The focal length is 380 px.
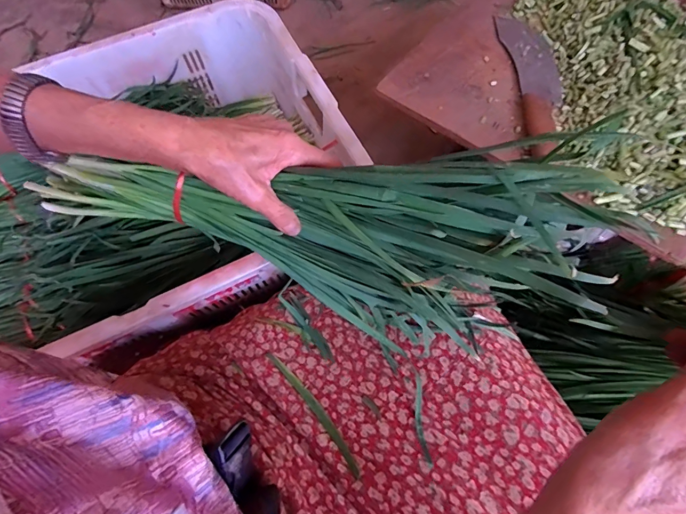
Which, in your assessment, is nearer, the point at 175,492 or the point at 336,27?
the point at 175,492

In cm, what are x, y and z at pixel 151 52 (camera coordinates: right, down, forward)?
(-32.4, -34.6, 63.6)

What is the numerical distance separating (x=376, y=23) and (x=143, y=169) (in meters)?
1.053

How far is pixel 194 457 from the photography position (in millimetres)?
271

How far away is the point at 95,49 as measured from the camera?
60.4 centimetres

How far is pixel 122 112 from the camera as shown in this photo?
25.5 centimetres

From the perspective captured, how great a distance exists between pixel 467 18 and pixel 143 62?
21.15 inches

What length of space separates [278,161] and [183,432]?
211 mm

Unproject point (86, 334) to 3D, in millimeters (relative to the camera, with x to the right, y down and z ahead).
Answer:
(-289, 88, 426)

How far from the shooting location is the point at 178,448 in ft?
0.861

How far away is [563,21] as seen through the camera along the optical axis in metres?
0.571

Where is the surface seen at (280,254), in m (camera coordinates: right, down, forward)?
(-0.058, -0.002, 0.353)

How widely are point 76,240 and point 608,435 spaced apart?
0.621 metres

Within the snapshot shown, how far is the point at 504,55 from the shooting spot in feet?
1.831

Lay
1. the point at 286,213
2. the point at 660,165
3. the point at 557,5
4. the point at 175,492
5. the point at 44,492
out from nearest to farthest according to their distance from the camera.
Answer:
the point at 44,492 → the point at 175,492 → the point at 286,213 → the point at 660,165 → the point at 557,5

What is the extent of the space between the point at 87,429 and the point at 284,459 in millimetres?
218

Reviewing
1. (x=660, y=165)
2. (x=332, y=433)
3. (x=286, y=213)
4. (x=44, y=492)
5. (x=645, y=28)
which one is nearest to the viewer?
(x=44, y=492)

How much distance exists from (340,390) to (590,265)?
23.30 inches

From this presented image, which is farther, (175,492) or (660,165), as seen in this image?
(660,165)

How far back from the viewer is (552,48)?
56.1 cm

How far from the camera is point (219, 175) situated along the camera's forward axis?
274mm

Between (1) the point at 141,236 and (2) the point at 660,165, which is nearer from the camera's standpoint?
(2) the point at 660,165

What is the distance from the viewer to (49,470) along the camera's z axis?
172 mm
